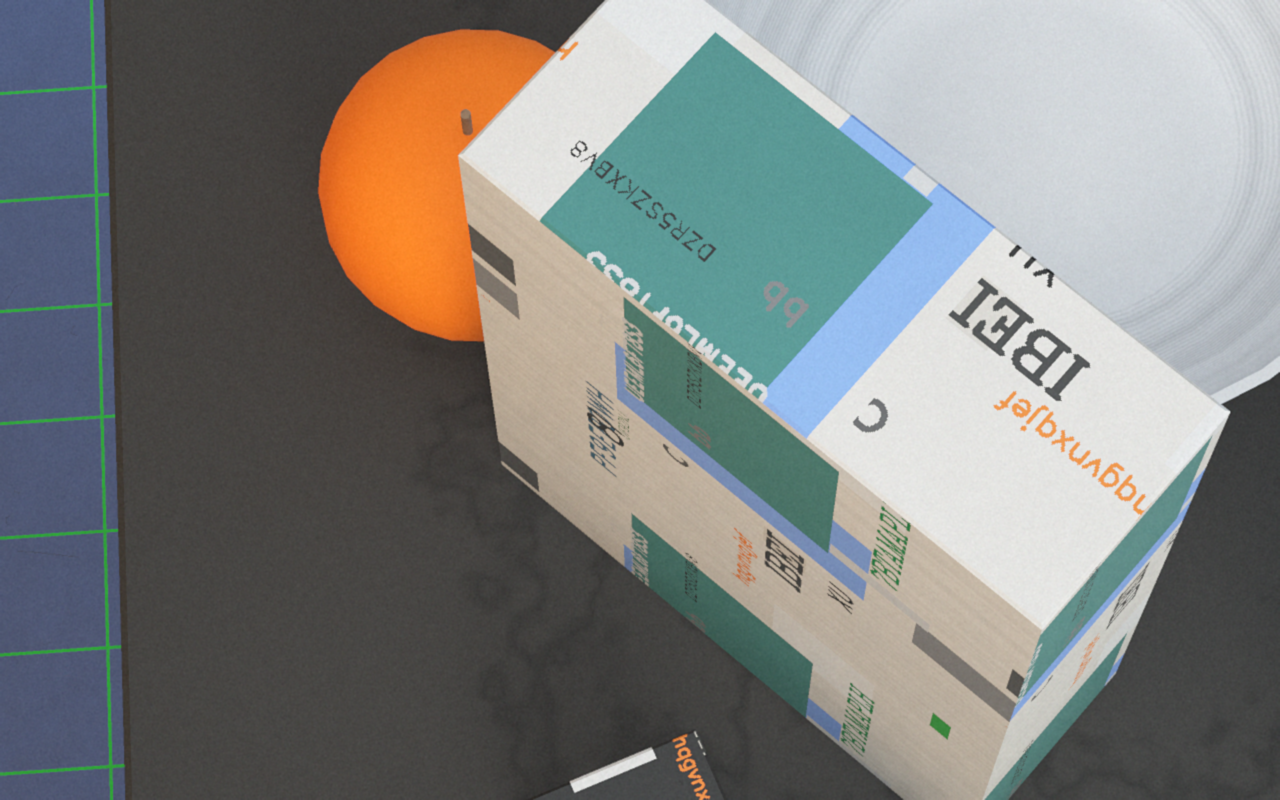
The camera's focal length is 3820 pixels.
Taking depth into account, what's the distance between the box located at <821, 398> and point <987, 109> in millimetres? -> 253
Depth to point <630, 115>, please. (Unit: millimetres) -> 761
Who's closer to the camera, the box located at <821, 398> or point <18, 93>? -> box located at <821, 398>
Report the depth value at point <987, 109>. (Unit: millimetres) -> 978
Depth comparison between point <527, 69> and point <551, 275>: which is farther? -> point <527, 69>
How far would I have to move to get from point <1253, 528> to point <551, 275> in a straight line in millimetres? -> 244
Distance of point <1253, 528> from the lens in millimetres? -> 946
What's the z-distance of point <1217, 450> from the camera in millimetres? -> 952
